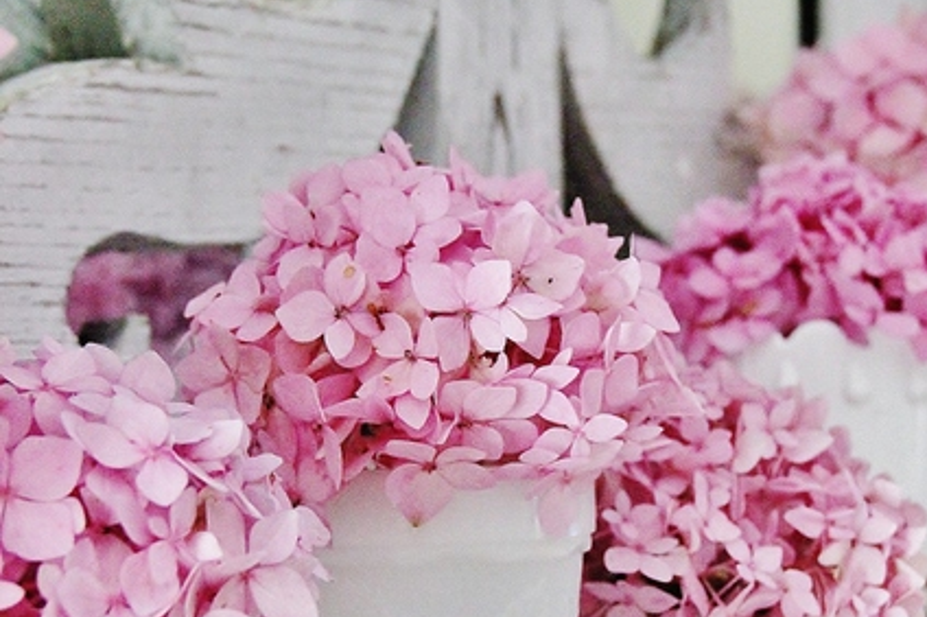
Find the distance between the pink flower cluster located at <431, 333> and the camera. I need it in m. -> 0.683 meters.
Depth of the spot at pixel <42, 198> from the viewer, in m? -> 0.784 meters.
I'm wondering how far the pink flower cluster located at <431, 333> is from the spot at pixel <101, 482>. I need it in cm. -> 10.1 centimeters.
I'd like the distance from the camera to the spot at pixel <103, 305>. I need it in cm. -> 80.0 centimeters.
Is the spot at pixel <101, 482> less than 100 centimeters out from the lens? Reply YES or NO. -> YES.
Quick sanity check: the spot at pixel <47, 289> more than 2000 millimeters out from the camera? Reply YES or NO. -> NO.
